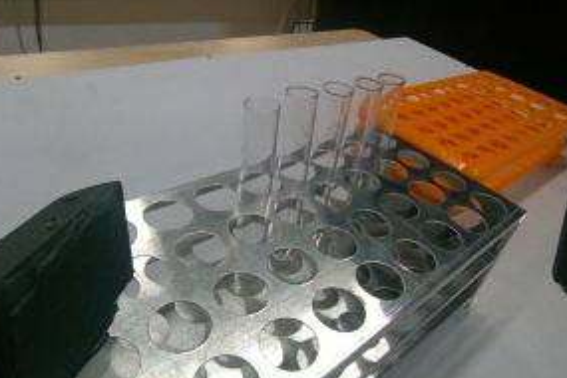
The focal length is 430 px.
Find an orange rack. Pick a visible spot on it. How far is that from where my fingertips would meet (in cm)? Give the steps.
Where the fingertips would meet: pixel (334, 196), depth: about 11.2 cm
Orange rack: pixel (490, 126), depth: about 37.5 cm
Forward = object depth - fingertip depth = 37.5 - 11.2 = 26.3 cm
Right of the fingertips: about 15.9 cm
Down from the fingertips: about -5.7 cm
Total distance = sqrt(forward^2 + right^2 + down^2) = sqrt(26.3^2 + 15.9^2 + (-5.7)^2) = 31.3 cm
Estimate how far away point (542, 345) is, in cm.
25.0
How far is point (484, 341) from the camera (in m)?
0.24
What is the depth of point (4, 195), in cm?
26.4
